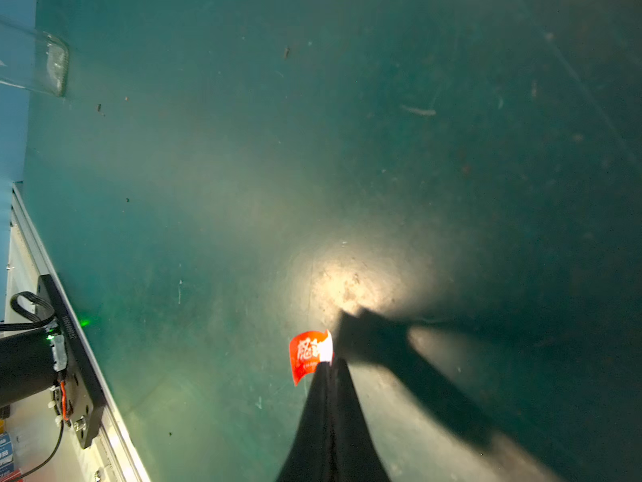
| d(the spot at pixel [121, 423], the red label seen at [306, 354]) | 25.6 cm |
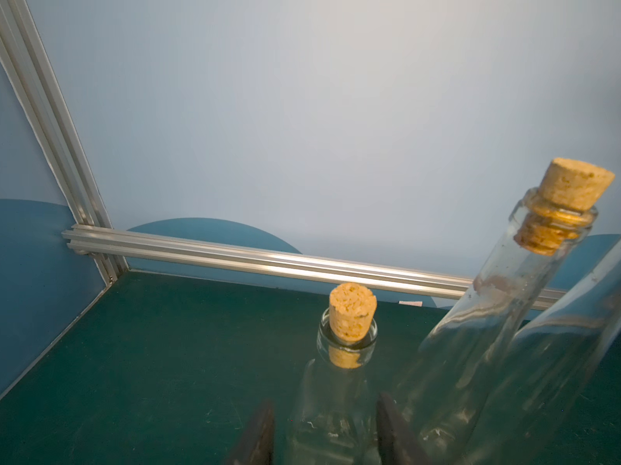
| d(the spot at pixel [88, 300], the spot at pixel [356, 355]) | 56.0 cm |
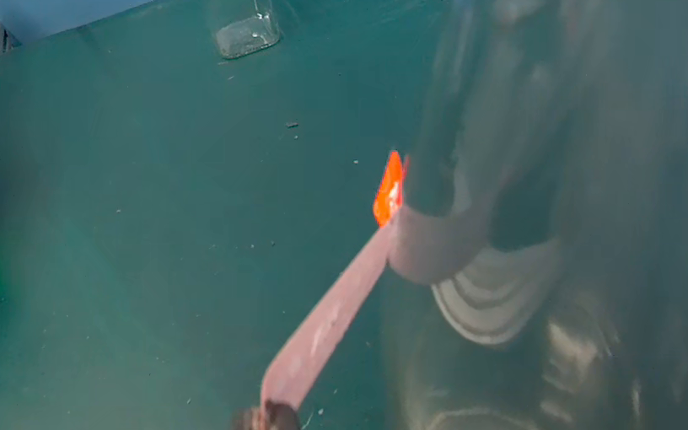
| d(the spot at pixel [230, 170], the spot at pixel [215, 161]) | 1.6 cm |
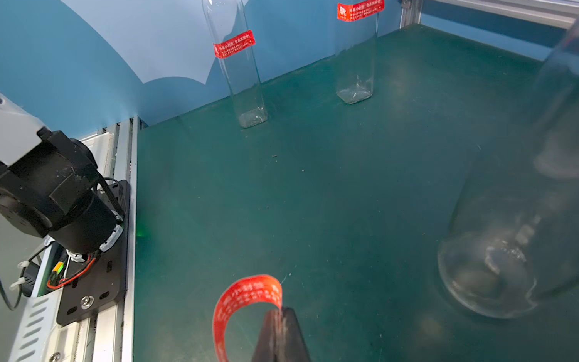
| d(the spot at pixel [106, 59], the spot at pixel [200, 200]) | 36.6 cm |
